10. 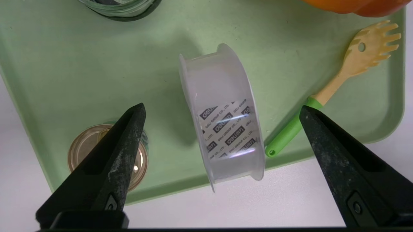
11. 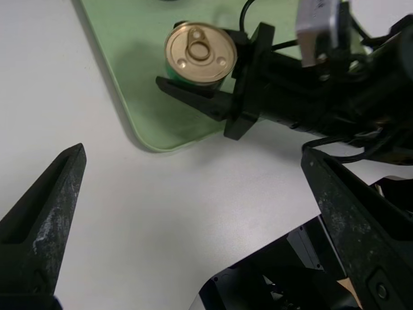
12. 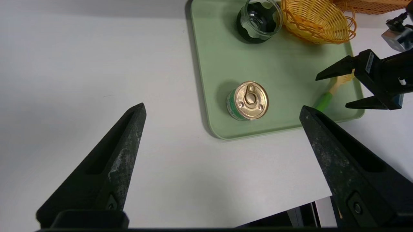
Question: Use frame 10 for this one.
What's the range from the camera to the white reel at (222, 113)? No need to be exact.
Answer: about 12 cm

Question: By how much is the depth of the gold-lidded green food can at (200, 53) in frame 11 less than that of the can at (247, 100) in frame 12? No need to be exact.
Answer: 7 cm

